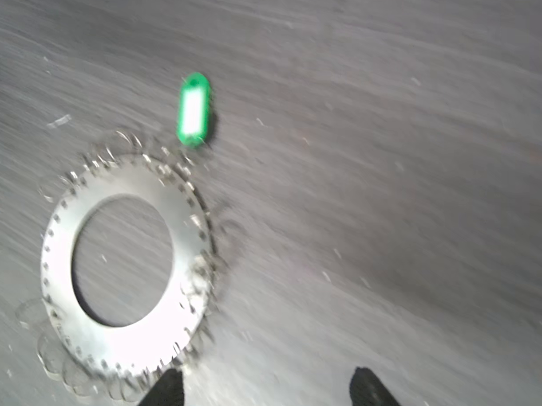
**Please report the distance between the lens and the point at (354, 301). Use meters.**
The point at (354, 301) sits about 0.167 meters away.

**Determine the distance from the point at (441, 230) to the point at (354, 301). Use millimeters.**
Around 59 millimeters.

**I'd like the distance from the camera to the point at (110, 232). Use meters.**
I'd say 0.215 meters.

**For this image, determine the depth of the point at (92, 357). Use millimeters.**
The camera is 206 millimeters from the point at (92, 357).

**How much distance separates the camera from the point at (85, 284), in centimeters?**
The depth is 21.4 centimeters.

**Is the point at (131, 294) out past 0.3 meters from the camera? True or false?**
false

